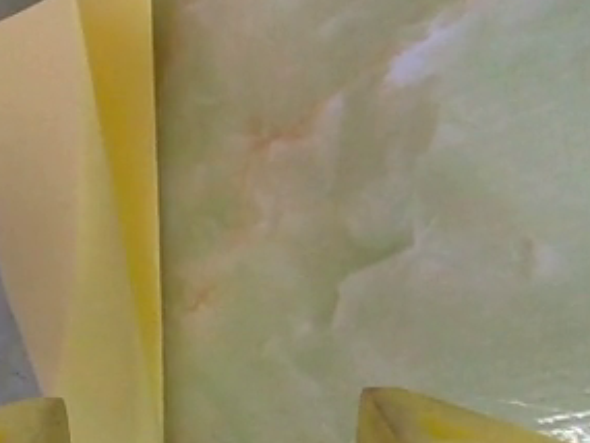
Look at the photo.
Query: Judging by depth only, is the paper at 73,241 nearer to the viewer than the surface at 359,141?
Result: nope
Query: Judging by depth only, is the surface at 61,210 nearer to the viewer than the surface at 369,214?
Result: nope
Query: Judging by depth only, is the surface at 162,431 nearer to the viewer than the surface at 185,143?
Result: nope
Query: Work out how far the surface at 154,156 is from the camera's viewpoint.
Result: 0.171 metres
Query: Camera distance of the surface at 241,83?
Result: 0.154 metres
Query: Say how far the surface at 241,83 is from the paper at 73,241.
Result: 0.063 metres
